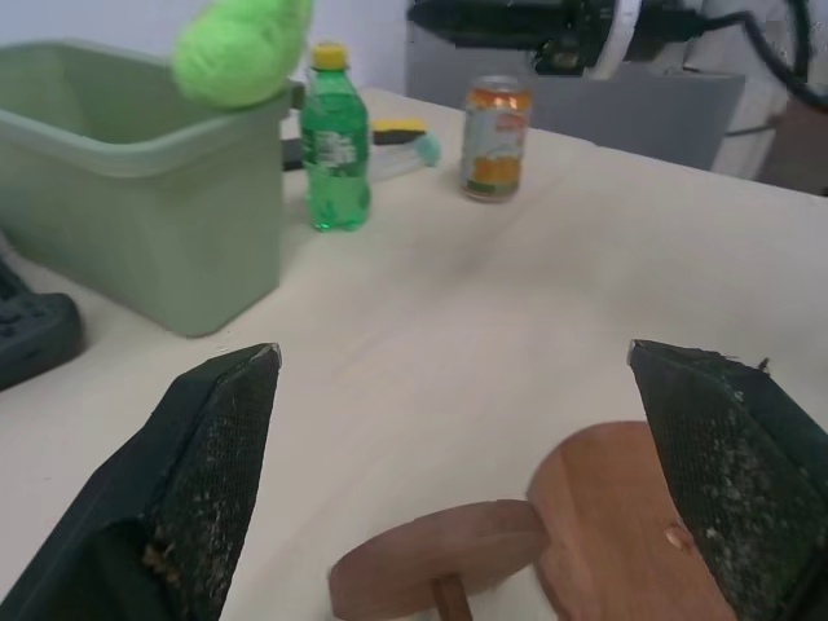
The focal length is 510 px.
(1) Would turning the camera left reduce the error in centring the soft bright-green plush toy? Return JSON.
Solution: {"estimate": "yes"}
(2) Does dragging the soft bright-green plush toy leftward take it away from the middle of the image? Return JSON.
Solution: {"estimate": "yes"}
